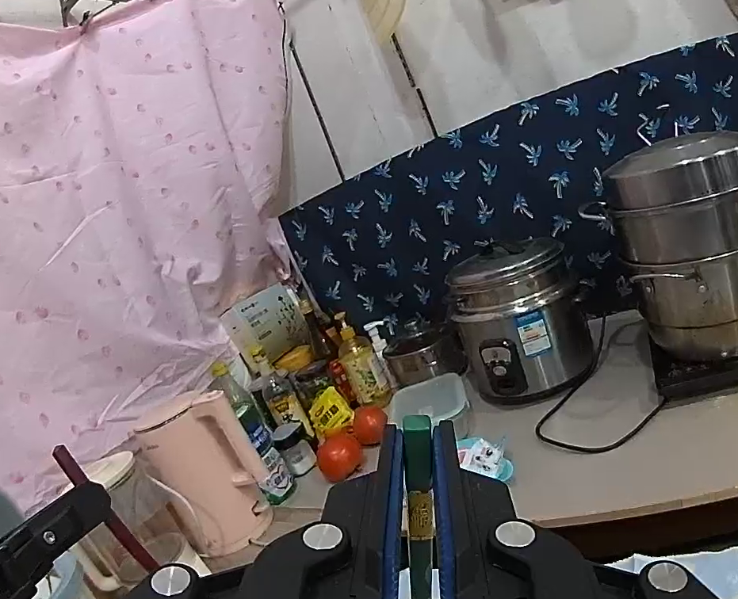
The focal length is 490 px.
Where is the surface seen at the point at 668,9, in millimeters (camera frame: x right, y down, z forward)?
(655, -673, 817)

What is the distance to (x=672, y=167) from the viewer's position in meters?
0.55

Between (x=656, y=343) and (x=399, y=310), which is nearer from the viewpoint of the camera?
(x=656, y=343)

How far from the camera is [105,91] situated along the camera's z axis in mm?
924

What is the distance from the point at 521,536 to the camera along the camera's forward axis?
0.07 m

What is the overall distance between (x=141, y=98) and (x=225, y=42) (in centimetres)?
27.8

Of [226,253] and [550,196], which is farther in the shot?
[226,253]

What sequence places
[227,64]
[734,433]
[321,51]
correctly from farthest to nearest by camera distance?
[321,51]
[227,64]
[734,433]

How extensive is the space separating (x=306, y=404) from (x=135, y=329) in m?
0.41

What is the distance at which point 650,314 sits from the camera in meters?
0.68

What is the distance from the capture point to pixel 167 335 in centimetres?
94.3

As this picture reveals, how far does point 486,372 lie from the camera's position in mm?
855

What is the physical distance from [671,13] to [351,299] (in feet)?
3.59

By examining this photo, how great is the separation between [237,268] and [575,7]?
3.361 ft

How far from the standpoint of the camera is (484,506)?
87mm

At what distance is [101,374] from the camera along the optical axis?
31.07 inches

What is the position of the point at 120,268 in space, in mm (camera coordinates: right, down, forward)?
(-488, -63, 877)

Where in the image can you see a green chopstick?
(421, 547)
